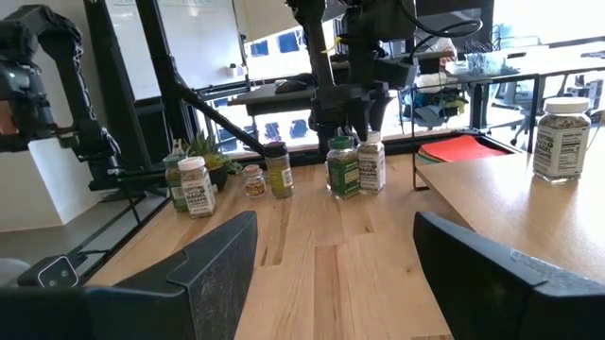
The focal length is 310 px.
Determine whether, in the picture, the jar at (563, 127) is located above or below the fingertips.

Above

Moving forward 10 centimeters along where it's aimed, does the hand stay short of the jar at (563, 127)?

Yes

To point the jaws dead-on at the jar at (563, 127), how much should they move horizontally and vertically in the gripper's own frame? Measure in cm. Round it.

right: 31, down: 3

